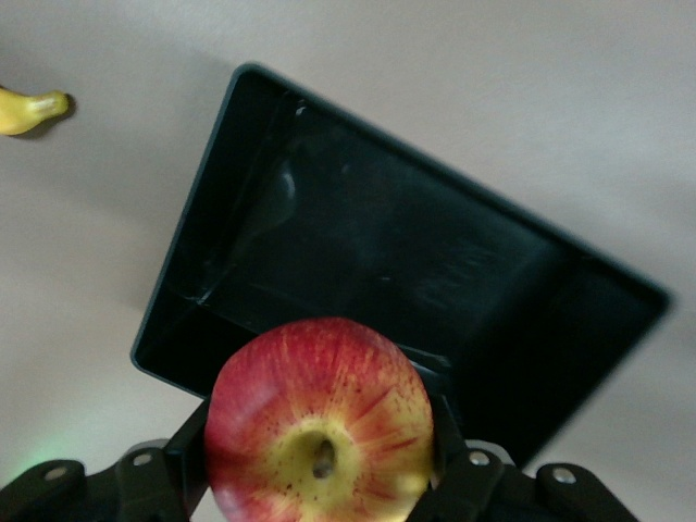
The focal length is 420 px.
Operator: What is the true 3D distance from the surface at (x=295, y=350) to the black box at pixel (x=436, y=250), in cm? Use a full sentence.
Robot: The estimated distance from the black box at pixel (x=436, y=250) to the surface at (x=295, y=350) is 27.8 cm.
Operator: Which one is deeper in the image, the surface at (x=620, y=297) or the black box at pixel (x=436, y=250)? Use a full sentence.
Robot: As for the black box at pixel (x=436, y=250) and the surface at (x=620, y=297), the farther away is the black box at pixel (x=436, y=250).
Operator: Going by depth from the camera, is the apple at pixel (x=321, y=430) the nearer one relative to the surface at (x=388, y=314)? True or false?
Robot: true
